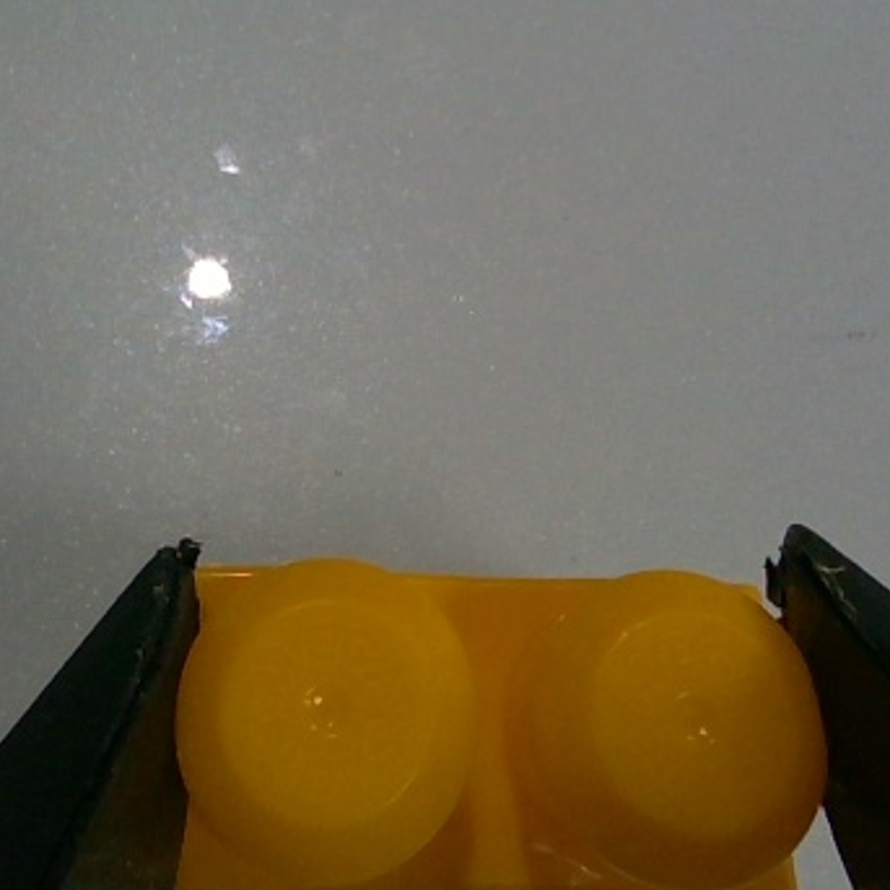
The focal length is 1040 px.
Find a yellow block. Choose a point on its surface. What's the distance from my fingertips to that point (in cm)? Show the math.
Where the fingertips would meet: pixel (453, 536), depth ≈ 10.2 cm
Yellow block: pixel (395, 733), depth ≈ 8.0 cm
Forward = object depth − fingertip depth = 8.0 − 10.2 = -2.2 cm
Right of the fingertips ≈ -0.6 cm
Down from the fingertips ≈ 1.1 cm
Straight-line distance = √(forward² + right² + down²) = √((-2.2)² + (-0.6)² + 1.1²) = 2.5 cm
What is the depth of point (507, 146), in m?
0.20
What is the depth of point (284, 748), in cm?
8.0
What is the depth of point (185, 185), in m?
0.19
